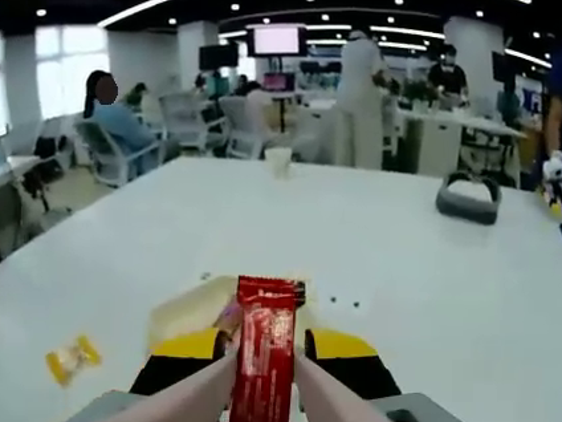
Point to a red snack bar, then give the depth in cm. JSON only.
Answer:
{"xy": [265, 381], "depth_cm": 10.6}

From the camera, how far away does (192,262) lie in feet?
1.492

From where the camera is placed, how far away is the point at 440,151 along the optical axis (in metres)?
2.247

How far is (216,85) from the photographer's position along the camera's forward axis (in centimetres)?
347.7

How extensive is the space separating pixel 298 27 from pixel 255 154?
1.472 meters

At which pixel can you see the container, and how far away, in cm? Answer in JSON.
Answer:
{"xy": [178, 316], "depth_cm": 32.7}

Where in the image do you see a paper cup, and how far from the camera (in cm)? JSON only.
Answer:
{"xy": [280, 161], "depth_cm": 77.1}

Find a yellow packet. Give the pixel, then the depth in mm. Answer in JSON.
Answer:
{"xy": [73, 357], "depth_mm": 238}

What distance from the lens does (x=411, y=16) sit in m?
4.416

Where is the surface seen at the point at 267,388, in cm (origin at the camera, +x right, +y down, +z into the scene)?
(-0.5, 7.7, 10.5)

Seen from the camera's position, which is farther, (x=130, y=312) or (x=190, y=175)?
(x=190, y=175)

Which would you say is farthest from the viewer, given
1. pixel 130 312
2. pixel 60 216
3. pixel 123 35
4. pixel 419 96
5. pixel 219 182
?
pixel 123 35

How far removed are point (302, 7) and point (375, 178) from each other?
554.8 centimetres

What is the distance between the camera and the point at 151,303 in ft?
1.189

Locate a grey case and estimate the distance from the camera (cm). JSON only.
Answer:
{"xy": [467, 197], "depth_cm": 54.8}

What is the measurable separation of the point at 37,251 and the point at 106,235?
187mm

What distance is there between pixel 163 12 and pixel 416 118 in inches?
210.41

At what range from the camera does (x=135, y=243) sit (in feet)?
1.653

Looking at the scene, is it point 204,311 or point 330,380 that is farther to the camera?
point 204,311

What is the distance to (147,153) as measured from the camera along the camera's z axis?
1690mm

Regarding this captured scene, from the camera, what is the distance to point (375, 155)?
219.3 centimetres

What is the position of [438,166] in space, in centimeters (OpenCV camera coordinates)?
(147.2, -39.8, 231.2)
